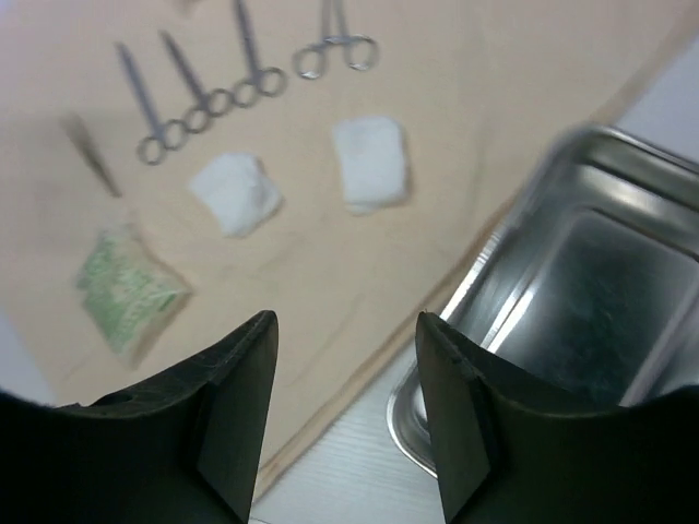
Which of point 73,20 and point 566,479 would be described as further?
point 73,20

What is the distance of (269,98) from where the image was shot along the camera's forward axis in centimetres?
38.4

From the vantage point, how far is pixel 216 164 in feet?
1.22

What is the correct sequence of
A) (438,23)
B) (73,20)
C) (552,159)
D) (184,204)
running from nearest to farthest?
(552,159) < (438,23) < (184,204) < (73,20)

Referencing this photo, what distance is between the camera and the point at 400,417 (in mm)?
272

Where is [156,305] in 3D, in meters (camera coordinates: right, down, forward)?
(-0.159, 0.037, 0.358)

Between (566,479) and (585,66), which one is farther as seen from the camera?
(585,66)

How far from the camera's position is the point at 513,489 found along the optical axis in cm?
6.4

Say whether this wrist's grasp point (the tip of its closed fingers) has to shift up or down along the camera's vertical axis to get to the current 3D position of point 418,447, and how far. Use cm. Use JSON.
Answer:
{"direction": "down", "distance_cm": 9.8}

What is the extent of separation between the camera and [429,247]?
12.50 inches

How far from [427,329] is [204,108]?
1.180 feet

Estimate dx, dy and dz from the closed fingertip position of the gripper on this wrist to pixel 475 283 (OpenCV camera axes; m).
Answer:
(0.084, -0.004, 0.124)

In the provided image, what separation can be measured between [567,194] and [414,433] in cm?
19.5

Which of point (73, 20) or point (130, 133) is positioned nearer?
point (130, 133)

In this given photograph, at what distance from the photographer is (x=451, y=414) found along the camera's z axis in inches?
3.79

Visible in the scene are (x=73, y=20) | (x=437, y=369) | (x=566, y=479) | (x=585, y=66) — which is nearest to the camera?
(x=566, y=479)

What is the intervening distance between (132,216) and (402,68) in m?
0.28

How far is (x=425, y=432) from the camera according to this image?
28.6cm

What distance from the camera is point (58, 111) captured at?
0.46 metres

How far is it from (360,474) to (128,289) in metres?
0.24

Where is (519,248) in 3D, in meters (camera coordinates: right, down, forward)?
(0.122, -0.009, 0.303)

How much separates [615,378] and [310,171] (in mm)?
265

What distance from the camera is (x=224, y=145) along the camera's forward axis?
1.278 ft

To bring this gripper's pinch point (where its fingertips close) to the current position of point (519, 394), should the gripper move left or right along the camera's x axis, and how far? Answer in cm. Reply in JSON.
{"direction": "right", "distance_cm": 3.3}

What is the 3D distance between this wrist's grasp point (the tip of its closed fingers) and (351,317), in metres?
0.18

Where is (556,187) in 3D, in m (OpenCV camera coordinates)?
(0.148, -0.052, 0.303)

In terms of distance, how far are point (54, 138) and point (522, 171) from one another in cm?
46.8
